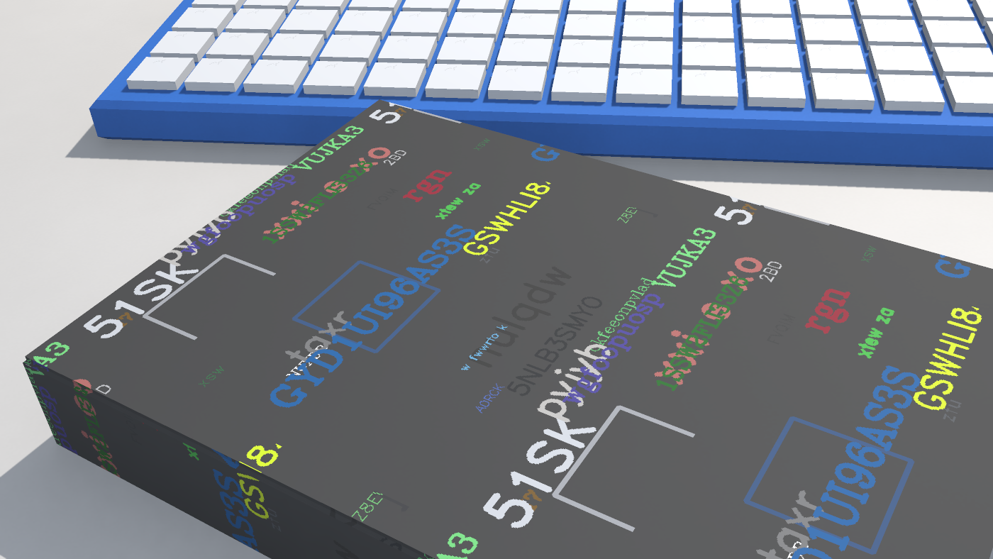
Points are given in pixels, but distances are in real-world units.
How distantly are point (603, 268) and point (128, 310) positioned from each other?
0.103m

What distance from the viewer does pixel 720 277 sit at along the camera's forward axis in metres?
0.235

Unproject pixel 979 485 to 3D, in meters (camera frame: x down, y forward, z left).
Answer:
(0.035, 0.186, -0.083)

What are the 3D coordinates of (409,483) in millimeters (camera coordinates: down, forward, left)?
(36, 193, 15)

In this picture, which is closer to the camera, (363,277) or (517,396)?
(517,396)

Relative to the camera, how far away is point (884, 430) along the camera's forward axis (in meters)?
0.198

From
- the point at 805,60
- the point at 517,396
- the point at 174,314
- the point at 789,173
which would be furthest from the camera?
the point at 805,60

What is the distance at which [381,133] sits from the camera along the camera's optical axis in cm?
29.0

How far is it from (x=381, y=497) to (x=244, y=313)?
62 mm

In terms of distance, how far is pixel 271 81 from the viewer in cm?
33.4

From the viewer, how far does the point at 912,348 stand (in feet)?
0.703

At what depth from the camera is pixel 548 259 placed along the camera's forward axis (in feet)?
0.796

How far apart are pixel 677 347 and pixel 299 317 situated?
0.260ft

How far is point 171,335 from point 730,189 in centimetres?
16.0

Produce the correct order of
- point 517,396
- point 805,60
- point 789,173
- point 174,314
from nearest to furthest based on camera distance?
1. point 517,396
2. point 174,314
3. point 789,173
4. point 805,60

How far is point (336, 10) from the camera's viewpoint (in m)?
0.373

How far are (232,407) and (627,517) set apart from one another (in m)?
0.079

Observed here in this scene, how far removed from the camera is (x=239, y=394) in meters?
0.213

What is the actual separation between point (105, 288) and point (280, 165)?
0.068 m

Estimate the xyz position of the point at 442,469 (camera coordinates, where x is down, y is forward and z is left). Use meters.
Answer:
(0.034, 0.195, 0.010)

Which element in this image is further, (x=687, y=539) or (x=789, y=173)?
(x=789, y=173)

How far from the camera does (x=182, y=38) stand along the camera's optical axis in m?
0.361

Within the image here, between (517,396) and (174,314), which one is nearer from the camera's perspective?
(517,396)
